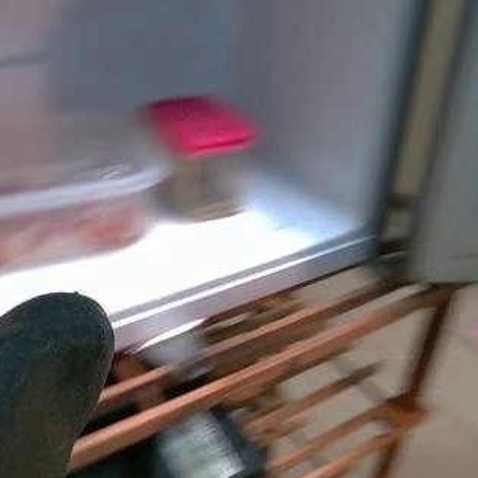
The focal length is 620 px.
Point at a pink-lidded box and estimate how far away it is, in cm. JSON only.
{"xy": [207, 136], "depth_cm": 45.7}
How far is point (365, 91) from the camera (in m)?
0.438
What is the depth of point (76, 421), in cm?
8.9
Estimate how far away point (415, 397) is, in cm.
64.9
